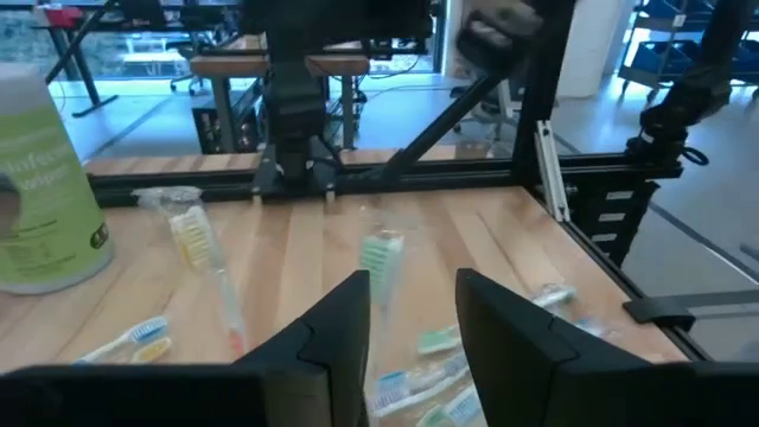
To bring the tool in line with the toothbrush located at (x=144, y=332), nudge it left.
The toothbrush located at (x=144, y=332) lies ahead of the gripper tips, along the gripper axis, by 0.19 meters.
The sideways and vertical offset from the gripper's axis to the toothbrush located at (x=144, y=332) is 0.22 meters left and 0.16 meters down.
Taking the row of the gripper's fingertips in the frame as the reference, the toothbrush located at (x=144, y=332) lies below it.
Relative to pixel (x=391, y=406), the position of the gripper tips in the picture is higher.
